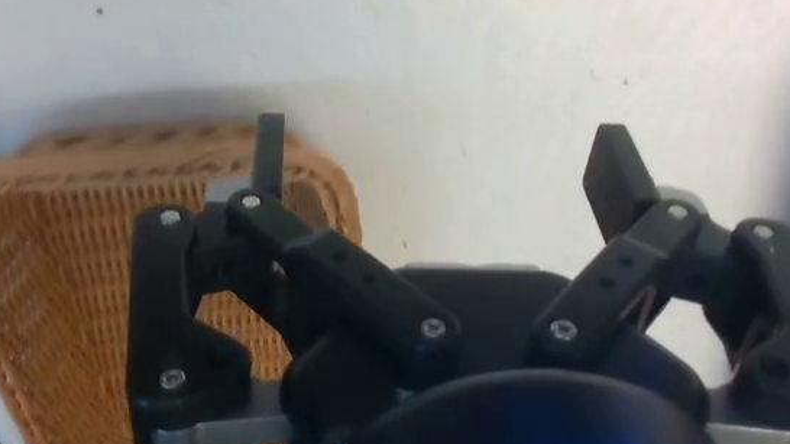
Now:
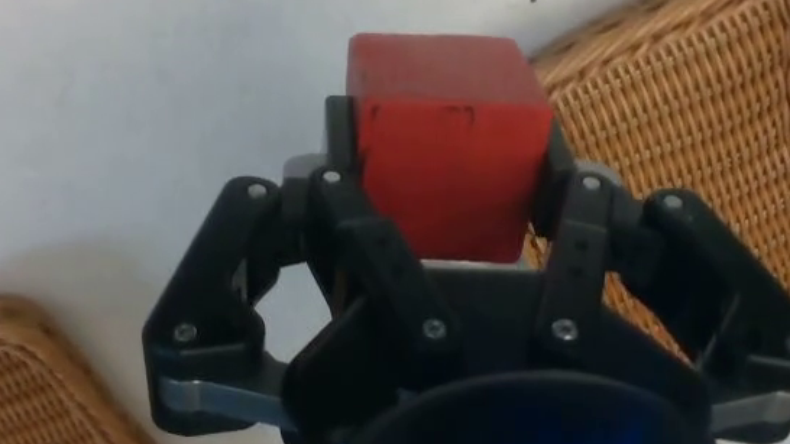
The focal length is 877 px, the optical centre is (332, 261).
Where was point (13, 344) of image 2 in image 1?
[324, 181]
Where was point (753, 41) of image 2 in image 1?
out of view
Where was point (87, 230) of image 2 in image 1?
[400, 79]
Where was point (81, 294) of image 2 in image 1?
[351, 147]
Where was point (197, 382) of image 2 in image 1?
moved
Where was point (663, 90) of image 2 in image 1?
out of view
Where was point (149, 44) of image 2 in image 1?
out of view
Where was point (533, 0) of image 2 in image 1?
out of view
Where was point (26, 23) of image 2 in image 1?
out of view
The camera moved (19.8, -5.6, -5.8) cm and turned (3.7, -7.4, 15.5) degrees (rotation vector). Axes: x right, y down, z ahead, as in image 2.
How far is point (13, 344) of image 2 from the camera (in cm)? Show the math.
In image 1: (324, 181)
Lens distortion: small
Corrected for the turn = (324, 181) rotated by (-3.7, 7.4, -15.5) degrees = (423, 227)
Disparity in x = 423 - 13 = 410 px
Pixels from centre = 423 - 332 = 91 px
Depth = (focal length * move right - pixels from centre * move ahead) / disparity = (877 * 19.8 - 91 * (-5.8)) / 410 = (17364.6 - (-527.8)) / 410 = 17892.4 / 410 = 43.6 cm
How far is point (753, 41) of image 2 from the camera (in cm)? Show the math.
In image 1: out of view, so can't triangulate
Estimated depth ≈ 43.9 cm
